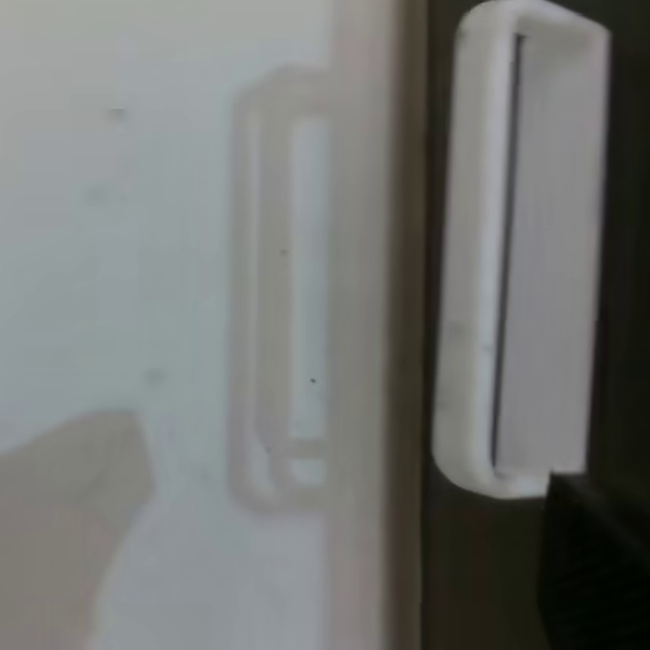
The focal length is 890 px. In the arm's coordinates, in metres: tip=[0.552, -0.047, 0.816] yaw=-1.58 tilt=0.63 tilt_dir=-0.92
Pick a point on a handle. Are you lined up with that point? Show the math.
Handle: pixel (503, 28)
Going straight down, the gripper lands at: (9, 425)
Error right in the picture: about 0.080 m
Error up in the picture: about 0.083 m
Picture right, in the arm's axes = (cos(yaw), sin(yaw)) = (cos(-1.58), sin(-1.58)) = (-0.009, -1.000)
Picture up, in the arm's axes = (-sin(yaw), cos(yaw)) = (1.000, -0.009)
Move = error right * picture right + error up * picture up = 0.080 * (-0.009, -1.000) + 0.083 * (1.000, -0.009) = (0.082, -0.081) m
New position = tip + move = (0.552, -0.047) + (0.082, -0.081) = (0.634, -0.128) m
Distance to move = sqrt(0.082^2 + (-0.081)^2) = 0.115 m
Lined up (within 0.02 m)? 0.115 >= 0.02, so no
